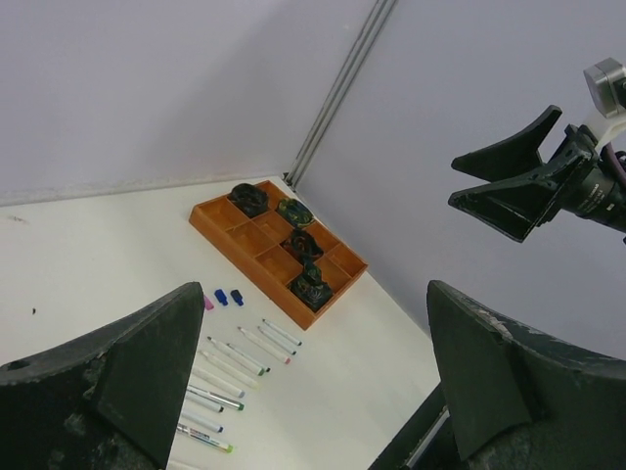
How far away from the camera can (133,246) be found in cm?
71.1

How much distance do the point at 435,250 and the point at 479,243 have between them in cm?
10.9

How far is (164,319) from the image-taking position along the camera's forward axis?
109 mm

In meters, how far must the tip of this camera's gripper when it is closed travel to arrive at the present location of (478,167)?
0.372

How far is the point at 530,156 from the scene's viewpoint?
43.0 cm

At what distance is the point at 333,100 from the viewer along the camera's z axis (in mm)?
1031

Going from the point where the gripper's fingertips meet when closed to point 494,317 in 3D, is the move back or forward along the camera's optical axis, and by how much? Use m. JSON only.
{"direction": "back", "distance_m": 0.050}

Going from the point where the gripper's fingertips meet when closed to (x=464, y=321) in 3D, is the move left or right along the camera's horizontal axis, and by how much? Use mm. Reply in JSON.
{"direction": "right", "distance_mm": 43}

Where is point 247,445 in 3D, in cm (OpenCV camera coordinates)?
(-10.4, 30.8, 55.5)

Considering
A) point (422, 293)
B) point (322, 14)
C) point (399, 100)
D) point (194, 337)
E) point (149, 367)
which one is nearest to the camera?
point (149, 367)

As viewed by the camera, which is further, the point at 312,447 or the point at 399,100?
the point at 399,100

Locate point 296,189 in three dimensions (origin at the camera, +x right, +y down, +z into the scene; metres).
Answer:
(-0.069, -0.140, 1.192)

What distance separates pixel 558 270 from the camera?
0.792 meters

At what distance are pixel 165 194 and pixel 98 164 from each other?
159 millimetres

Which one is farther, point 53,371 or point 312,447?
point 312,447

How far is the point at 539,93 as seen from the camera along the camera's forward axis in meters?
0.753

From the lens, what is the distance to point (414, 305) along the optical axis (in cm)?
101.8

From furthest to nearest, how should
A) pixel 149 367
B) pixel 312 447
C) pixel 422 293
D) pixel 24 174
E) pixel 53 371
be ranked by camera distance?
pixel 422 293
pixel 24 174
pixel 312 447
pixel 149 367
pixel 53 371

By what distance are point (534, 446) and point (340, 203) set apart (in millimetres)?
1035

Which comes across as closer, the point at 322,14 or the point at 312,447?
the point at 312,447

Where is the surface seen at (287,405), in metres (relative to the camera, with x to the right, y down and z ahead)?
(-0.053, 0.283, 0.629)

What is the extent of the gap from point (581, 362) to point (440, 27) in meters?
0.941

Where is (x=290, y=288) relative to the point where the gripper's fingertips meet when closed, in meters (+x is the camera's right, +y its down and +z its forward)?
(-0.054, 0.090, 0.625)

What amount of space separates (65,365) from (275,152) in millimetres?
1028

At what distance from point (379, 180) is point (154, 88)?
57.4cm

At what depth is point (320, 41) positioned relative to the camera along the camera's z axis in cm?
87.4

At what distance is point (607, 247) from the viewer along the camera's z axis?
73.4 centimetres
